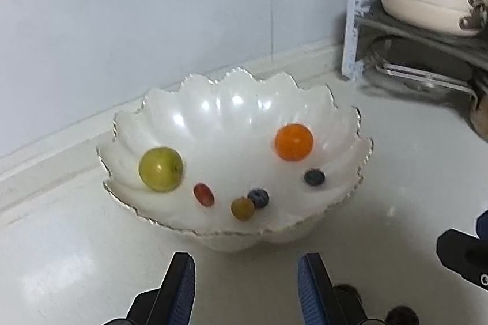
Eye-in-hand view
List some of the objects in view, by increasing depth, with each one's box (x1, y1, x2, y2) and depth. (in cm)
blueberry: [247, 188, 270, 209]; 35.4 cm
green fruit: [138, 146, 184, 192]; 36.0 cm
blueberry: [304, 168, 326, 187]; 37.6 cm
orange fruit: [274, 123, 313, 161]; 40.1 cm
white scalloped bowl: [98, 69, 372, 251]; 46.3 cm

